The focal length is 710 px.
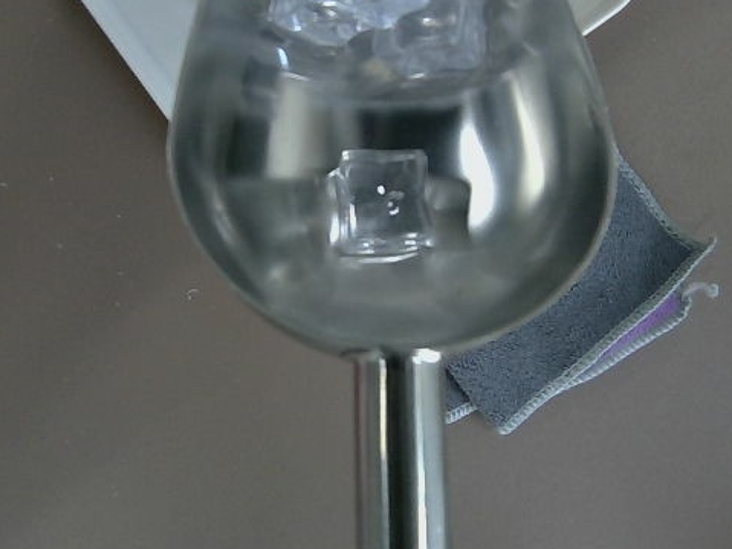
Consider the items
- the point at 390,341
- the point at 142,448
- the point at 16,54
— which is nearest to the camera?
the point at 390,341

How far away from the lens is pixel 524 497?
34.7 centimetres

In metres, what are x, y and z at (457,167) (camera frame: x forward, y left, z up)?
(0.175, -0.023, 0.027)

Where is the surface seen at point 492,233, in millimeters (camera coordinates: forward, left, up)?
(175, -31, 10)

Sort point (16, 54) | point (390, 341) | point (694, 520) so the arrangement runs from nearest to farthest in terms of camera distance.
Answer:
1. point (390, 341)
2. point (16, 54)
3. point (694, 520)

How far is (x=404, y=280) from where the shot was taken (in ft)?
0.492

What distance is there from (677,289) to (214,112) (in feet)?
0.800

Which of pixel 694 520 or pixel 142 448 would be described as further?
pixel 694 520

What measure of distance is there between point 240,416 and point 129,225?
0.102 meters

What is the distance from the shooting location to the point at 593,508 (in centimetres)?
35.1

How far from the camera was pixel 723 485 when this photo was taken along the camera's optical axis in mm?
355

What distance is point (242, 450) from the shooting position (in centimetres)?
33.2

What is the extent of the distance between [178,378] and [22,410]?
73 millimetres

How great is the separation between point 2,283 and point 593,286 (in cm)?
26.9

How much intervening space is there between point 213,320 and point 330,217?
17.9cm

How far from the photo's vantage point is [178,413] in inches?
12.88

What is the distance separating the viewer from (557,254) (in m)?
0.198

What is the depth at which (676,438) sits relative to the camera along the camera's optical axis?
0.350 m

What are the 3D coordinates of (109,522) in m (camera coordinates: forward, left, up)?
(0.330, 0.121, -0.117)

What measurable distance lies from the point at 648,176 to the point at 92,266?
259 mm

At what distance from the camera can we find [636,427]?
0.348m

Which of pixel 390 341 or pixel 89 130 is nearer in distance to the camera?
pixel 390 341

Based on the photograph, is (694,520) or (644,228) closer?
(644,228)
